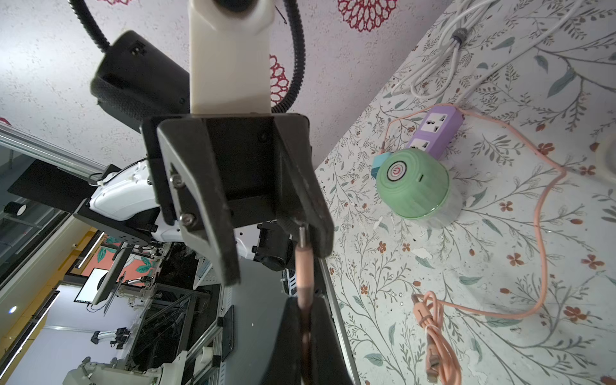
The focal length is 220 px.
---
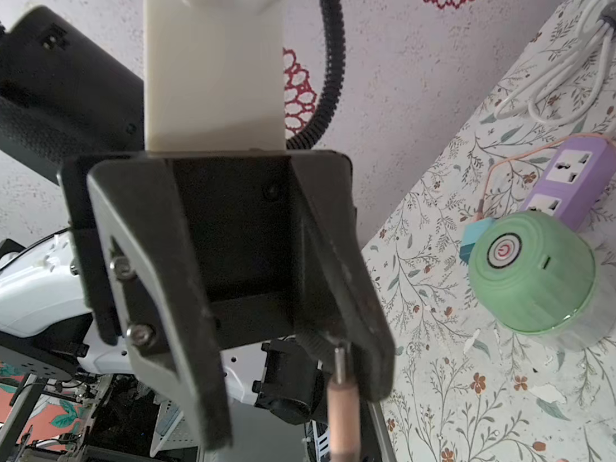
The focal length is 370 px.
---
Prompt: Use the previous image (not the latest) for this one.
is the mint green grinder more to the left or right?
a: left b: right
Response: b

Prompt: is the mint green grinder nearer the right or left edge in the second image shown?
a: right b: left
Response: a

